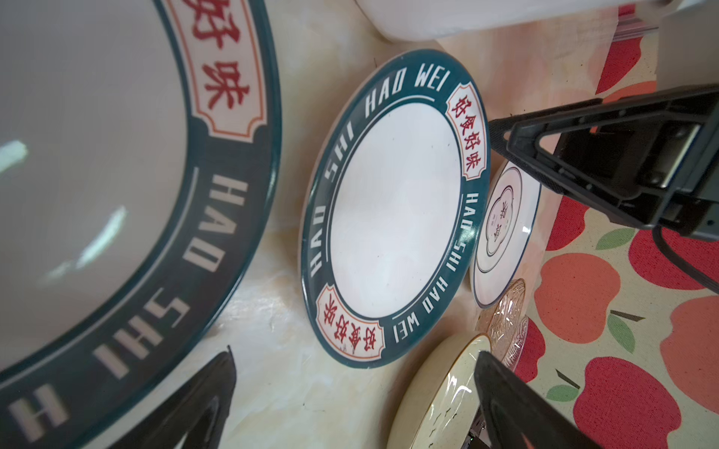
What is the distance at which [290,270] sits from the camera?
0.123 m

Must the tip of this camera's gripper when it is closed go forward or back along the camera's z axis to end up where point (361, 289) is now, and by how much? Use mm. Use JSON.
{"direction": "forward", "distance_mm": 64}

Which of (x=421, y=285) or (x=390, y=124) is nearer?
(x=390, y=124)

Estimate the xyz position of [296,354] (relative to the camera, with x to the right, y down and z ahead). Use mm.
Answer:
(-31, 69, 138)

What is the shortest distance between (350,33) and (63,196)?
117mm

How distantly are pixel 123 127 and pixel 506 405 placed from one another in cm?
13.7

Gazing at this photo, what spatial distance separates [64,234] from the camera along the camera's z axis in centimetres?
7.0

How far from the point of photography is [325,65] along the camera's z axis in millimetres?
110

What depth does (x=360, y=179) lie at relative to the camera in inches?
5.25

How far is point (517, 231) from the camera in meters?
0.342

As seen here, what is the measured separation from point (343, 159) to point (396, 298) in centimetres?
11.3

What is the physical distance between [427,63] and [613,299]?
670mm

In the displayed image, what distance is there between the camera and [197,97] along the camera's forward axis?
0.260ft

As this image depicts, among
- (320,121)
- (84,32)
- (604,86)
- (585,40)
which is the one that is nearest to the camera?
(84,32)

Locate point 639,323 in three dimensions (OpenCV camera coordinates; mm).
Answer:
(556, 189, 489)

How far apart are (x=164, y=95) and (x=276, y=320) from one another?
9.7 cm

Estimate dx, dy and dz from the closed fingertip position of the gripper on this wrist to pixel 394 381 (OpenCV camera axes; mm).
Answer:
(38, 85, 132)

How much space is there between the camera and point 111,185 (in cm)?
7.4

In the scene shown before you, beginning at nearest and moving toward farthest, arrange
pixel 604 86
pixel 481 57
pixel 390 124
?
pixel 390 124
pixel 481 57
pixel 604 86

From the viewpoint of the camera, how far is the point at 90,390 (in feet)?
0.234

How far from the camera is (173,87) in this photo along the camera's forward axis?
78mm

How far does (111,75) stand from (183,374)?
10.0 centimetres

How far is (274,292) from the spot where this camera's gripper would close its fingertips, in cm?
4.9

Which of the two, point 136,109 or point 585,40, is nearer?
point 136,109

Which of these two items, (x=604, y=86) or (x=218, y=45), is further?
(x=604, y=86)

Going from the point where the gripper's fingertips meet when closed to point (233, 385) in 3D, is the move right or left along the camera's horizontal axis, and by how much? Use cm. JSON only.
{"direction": "left", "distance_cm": 4.5}

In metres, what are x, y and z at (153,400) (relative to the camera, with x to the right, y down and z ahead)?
(-0.077, 0.065, 0.096)
